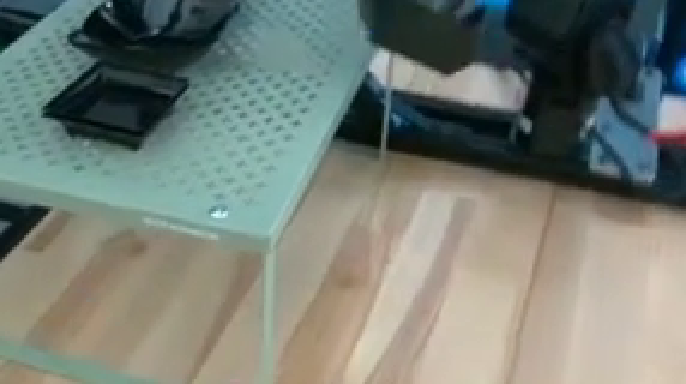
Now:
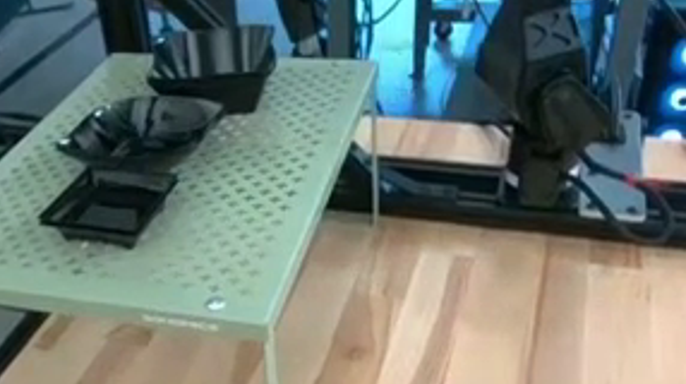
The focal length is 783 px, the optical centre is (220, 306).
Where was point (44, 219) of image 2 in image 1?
[47, 111]
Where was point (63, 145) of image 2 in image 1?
[73, 34]
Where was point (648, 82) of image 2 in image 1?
[667, 48]
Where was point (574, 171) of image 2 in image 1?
[590, 123]
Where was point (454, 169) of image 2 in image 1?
[466, 110]
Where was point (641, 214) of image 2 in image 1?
[652, 173]
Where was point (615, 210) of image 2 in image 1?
[629, 164]
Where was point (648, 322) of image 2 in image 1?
[646, 281]
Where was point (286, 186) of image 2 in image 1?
[300, 102]
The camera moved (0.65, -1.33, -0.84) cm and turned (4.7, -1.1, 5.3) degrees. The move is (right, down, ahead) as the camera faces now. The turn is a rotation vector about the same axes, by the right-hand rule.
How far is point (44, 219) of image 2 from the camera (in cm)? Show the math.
In image 1: (47, 111)
Lens distortion: small
Without the rotation = (47, 111) rotated by (-4.7, 1.1, -5.3) degrees = (51, 194)
Shift in y = 194 - 219 = -25 px
Pixels from centre = 194 - 306 = -112 px
Depth = (focal length · move down - pixels from centre · move ahead) / shift = (783 · (-1.33) - (-112) · (-0.84)) / (-25) = (-1041.39 - 94.08) / (-25) = -1135.47 / (-25) = 45.4 cm
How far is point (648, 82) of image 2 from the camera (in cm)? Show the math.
In image 1: (667, 48)
Lens distortion: small
Without the rotation = (667, 48) rotated by (-4.7, 1.1, -5.3) degrees = (653, 75)
Shift in y = 75 - 82 = -7 px, too small to triangulate
Estimated depth ≈ 205.9 cm
